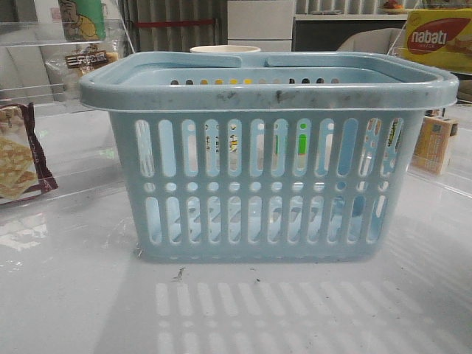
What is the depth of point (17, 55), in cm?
151.8
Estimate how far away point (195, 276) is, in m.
0.352
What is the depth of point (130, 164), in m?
0.319
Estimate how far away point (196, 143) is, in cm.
30.7
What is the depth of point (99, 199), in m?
0.496
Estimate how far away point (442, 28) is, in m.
0.579
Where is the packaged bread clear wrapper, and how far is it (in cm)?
(66, 63), 54.9 cm
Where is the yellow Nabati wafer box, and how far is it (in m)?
(442, 37), 0.583 m
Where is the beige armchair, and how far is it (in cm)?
(386, 40), 162.9 cm
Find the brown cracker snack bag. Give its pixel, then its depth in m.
(25, 175), 0.474 m
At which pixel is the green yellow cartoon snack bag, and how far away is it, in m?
(82, 21), 0.586 m
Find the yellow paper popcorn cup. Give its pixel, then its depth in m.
(217, 48), 0.680 m
